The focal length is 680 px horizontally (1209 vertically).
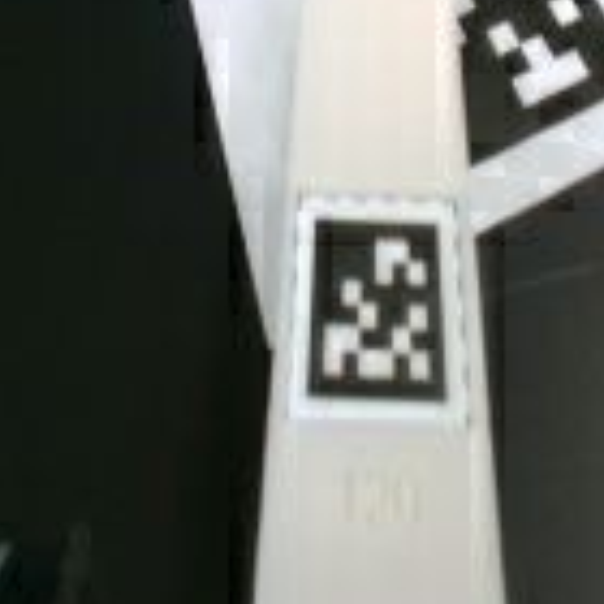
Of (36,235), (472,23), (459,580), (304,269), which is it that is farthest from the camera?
(472,23)

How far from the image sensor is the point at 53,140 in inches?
6.47

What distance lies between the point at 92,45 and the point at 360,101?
9.0cm

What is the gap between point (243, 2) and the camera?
182 millimetres

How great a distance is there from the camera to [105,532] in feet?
0.407

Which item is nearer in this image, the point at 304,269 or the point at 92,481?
the point at 304,269

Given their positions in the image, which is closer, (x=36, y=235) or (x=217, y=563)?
(x=217, y=563)

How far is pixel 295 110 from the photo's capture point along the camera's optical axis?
0.119 meters

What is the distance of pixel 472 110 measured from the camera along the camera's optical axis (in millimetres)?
162

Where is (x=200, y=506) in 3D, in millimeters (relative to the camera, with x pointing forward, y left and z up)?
(125, 18, -21)

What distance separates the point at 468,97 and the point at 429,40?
0.144 feet

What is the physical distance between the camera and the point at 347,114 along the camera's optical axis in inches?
4.61

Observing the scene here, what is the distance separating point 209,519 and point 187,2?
9.1cm

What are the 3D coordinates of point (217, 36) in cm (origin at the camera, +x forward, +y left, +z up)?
(17.7, 2.2, 3.9)

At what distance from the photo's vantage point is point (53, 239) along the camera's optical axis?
0.498 feet

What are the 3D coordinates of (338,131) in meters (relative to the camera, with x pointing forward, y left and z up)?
(0.115, -0.006, 0.016)

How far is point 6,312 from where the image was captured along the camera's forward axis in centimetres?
14.5

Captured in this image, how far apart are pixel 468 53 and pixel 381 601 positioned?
10.9 centimetres

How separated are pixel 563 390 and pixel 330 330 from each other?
0.184 ft

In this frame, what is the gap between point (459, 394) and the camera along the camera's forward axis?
0.305 ft

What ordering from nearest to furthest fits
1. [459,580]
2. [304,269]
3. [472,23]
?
[459,580]
[304,269]
[472,23]

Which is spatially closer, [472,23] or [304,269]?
[304,269]
